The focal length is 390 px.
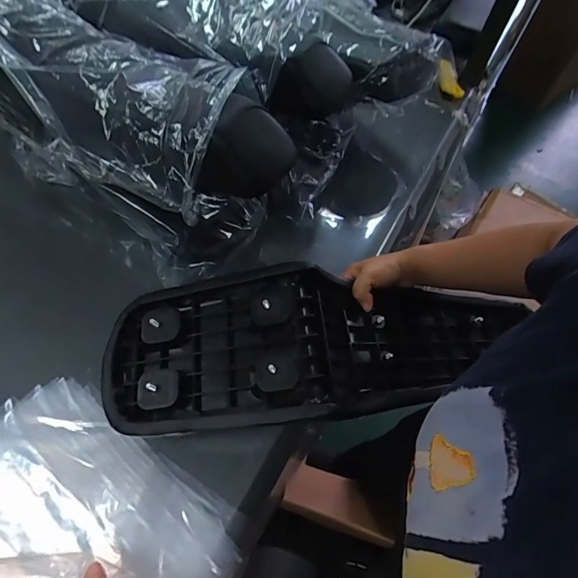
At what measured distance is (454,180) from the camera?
1007mm

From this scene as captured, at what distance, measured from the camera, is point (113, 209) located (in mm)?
603

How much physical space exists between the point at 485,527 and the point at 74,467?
1.455 feet

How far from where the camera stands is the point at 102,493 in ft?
1.477

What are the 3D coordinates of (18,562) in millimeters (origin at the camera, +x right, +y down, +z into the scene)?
(-272, 274, 391)

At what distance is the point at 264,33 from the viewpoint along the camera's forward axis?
57.8cm

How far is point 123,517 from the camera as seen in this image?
17.31 inches

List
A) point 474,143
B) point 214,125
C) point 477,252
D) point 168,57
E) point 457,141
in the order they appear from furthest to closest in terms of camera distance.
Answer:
point 474,143
point 457,141
point 168,57
point 477,252
point 214,125

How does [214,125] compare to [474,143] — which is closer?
[214,125]

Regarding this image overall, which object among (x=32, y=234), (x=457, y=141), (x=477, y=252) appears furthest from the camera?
(x=457, y=141)

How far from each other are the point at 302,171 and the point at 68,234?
19.55 inches

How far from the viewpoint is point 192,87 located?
46.9cm

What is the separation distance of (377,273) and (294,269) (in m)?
0.115

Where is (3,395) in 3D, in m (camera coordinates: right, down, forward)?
(-0.376, 0.139, 0.512)

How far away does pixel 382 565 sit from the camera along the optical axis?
0.925 metres

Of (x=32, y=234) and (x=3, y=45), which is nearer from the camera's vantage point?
(x=3, y=45)

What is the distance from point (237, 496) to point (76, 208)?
61.2cm

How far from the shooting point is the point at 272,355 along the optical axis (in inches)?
17.86

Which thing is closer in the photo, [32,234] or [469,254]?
[469,254]

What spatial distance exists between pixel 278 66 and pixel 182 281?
0.342 meters

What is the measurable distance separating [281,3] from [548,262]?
1.850 feet

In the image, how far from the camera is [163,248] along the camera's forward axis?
56.2 centimetres

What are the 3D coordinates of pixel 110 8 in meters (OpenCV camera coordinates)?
(-0.279, -0.440, 0.610)
